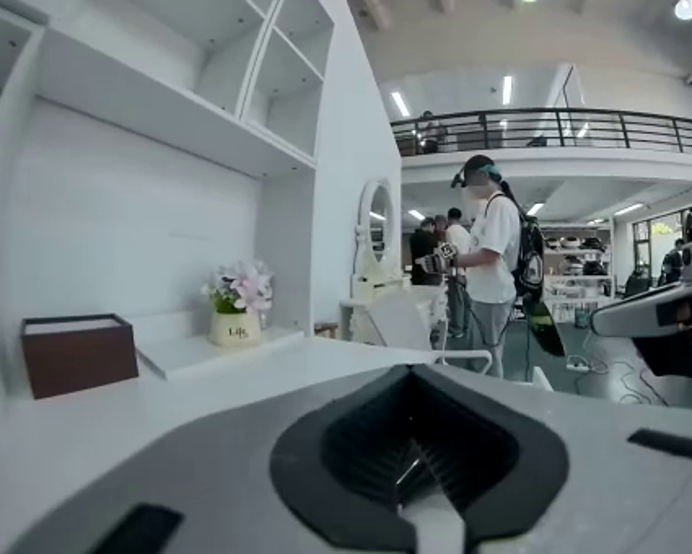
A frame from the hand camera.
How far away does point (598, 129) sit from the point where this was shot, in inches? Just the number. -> 90.4
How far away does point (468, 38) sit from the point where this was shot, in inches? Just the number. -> 124.2
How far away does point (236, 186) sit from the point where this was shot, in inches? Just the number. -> 30.4
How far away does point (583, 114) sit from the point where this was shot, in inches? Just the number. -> 94.9
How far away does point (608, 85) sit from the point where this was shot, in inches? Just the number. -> 88.4
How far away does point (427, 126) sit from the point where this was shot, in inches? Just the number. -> 159.2
